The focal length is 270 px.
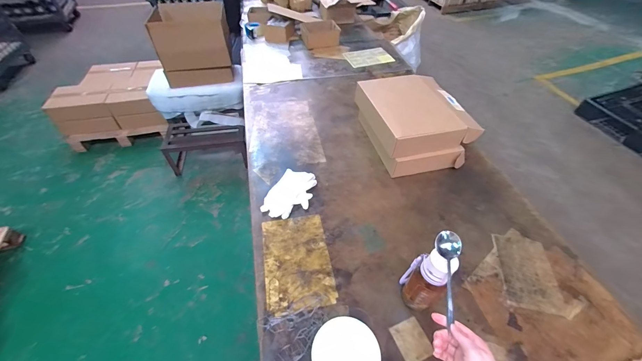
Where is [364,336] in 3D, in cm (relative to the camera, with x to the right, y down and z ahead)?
(9.2, 32.7, 57.3)

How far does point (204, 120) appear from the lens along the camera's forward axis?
1.940 metres

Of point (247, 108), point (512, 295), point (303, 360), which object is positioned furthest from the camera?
point (247, 108)

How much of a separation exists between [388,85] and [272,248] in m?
0.759

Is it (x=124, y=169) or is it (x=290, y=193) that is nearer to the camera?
(x=290, y=193)

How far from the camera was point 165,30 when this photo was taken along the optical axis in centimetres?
147.6

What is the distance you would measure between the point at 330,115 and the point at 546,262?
89.6 centimetres

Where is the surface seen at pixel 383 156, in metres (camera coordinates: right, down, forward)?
(0.225, -0.088, 0.991)

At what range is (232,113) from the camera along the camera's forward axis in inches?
78.54

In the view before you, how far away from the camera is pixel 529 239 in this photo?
0.807m

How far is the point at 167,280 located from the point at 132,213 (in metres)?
0.581

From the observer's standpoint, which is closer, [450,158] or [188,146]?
[450,158]

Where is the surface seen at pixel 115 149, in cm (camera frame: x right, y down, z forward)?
(-161.4, -24.7, 214.8)

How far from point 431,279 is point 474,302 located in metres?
0.230

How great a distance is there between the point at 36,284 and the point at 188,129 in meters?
1.201

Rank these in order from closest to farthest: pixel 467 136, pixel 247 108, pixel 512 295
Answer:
1. pixel 512 295
2. pixel 467 136
3. pixel 247 108

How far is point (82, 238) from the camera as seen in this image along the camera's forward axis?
1593 mm

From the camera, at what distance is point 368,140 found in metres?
1.113

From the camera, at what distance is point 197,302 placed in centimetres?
141.3

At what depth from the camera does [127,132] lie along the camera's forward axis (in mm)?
2163

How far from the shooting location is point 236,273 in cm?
150.8

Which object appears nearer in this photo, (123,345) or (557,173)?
(123,345)

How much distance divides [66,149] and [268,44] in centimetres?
177.9
